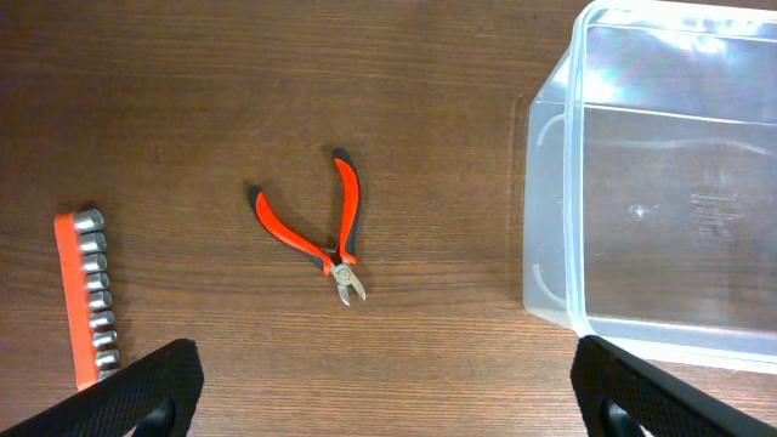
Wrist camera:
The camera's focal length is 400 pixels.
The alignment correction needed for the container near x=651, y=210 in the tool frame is 19.6 cm right and 5.1 cm down.
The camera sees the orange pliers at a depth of 27.5 cm.
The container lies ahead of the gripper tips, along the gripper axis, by 19.6 cm.
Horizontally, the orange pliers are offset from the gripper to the left.
